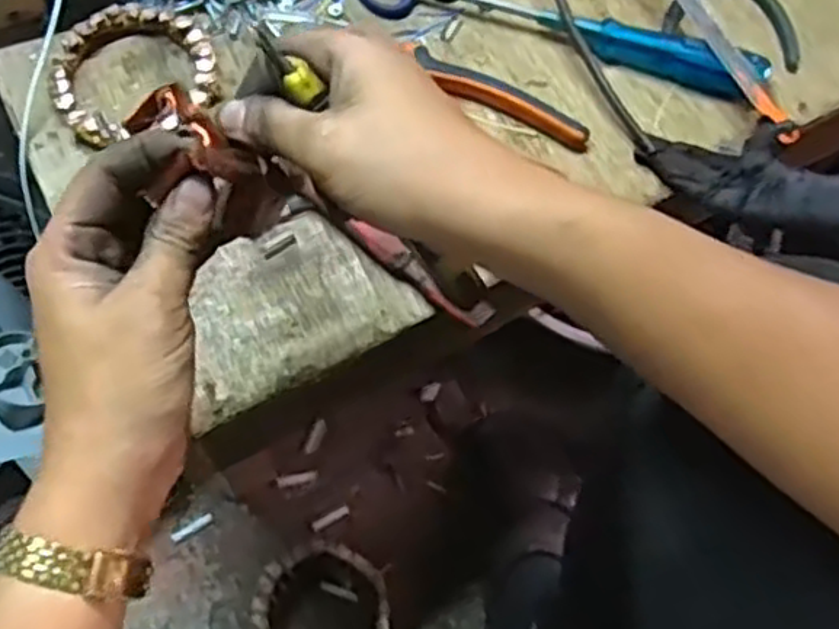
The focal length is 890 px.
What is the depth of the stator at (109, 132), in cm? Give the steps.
Endpoints: (50, 99), (209, 36)
Actual size ≈ 10.7 cm
Size in pixels = √((209 - 50)² + (99 - 36)²) = 171 px
Depth = focal length × actual size / size in pixels = 890 × 10.7 / 171 = 55.7 cm
